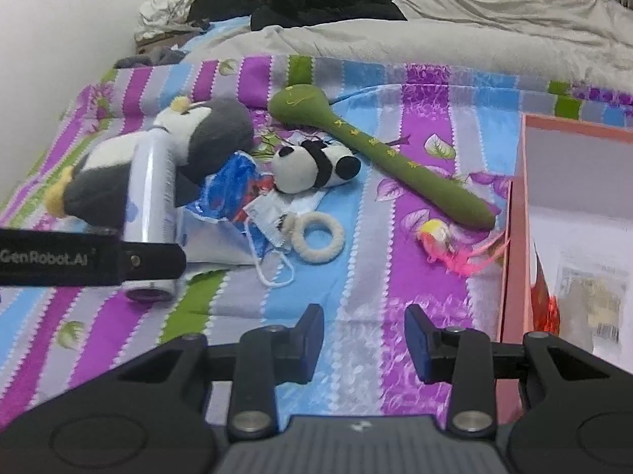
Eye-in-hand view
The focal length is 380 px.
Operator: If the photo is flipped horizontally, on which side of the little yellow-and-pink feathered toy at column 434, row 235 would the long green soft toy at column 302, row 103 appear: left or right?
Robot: right
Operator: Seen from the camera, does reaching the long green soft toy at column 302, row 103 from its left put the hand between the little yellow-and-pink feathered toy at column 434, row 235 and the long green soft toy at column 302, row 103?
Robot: no
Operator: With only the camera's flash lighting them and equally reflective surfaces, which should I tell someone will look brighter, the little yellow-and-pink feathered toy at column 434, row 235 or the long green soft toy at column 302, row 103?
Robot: the little yellow-and-pink feathered toy
